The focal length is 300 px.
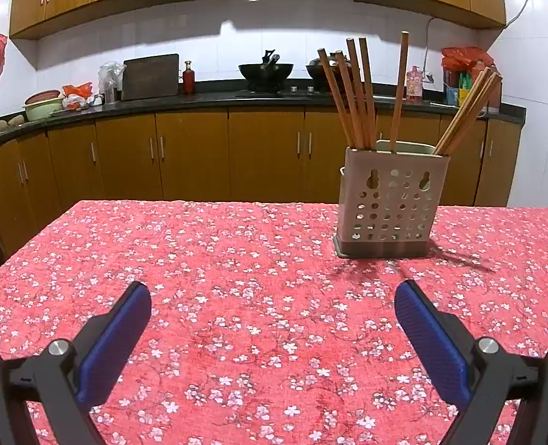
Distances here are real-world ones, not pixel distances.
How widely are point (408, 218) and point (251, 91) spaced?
151.7cm

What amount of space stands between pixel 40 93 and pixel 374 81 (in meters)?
2.438

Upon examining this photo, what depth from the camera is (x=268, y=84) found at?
152.7 centimetres

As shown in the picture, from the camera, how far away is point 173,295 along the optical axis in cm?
30.7

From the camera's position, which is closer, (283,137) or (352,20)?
(283,137)

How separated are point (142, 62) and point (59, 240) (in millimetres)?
1798

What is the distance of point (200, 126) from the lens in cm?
140.5

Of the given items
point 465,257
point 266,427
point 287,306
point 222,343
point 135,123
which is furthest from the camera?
point 135,123

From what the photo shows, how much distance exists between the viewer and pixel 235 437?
168mm

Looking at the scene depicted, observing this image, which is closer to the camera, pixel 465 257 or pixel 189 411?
pixel 189 411

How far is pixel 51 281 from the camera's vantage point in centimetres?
30.0

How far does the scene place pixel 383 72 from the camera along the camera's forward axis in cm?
181.7

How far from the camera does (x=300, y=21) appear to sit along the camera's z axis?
1.657 m

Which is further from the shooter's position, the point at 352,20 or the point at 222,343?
the point at 352,20

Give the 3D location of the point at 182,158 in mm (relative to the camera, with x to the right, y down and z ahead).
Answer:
(-482, -332, 1475)

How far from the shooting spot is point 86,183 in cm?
149.8

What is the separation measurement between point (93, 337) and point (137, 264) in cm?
30.8

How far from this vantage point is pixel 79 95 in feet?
5.475

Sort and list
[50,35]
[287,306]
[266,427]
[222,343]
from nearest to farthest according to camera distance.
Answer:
[266,427], [222,343], [287,306], [50,35]

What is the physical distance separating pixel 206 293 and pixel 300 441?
0.190 m

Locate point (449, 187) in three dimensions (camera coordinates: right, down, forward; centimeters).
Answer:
(109.8, -20.4, 161.0)

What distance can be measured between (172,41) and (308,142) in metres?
1.216

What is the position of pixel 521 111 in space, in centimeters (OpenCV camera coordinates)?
(171.7, -73.1, 140.2)
